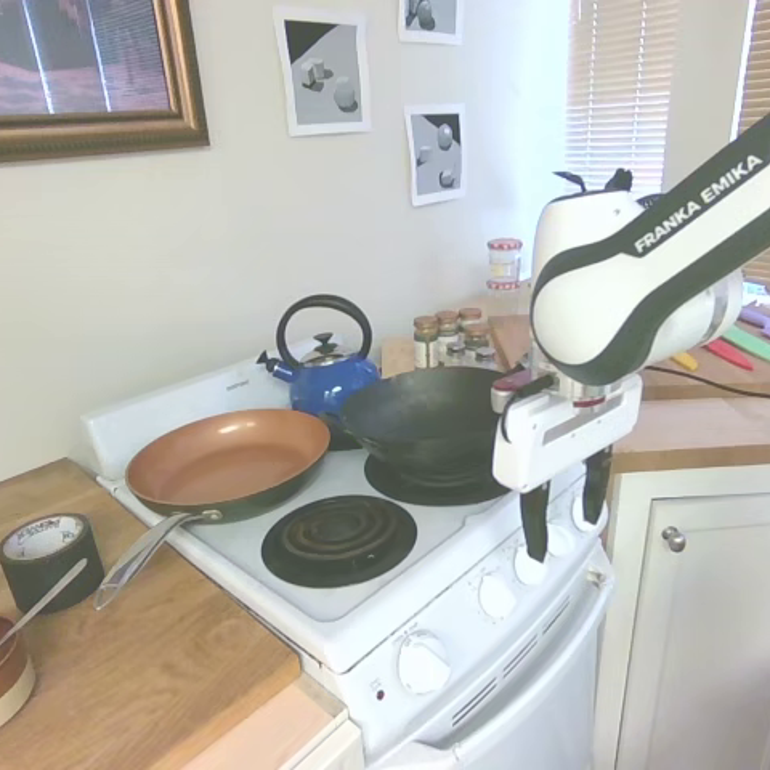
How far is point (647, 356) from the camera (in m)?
0.44
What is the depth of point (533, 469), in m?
0.57
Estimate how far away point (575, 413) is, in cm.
59.5
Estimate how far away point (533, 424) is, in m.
0.55
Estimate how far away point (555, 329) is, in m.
0.45
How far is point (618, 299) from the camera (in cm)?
41.2
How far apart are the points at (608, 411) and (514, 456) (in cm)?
13.7
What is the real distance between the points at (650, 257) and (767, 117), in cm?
9.3
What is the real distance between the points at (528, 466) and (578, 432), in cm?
7.6
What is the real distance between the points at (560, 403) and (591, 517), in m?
0.18
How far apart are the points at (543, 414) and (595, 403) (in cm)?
6.4
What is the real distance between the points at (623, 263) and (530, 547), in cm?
33.9
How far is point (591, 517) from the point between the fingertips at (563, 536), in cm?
4.2
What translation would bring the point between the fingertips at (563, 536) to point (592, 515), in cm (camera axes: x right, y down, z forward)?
3.6, -1.9, 1.4
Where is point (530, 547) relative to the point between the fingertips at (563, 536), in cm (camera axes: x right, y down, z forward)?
-4.1, 0.6, -2.3
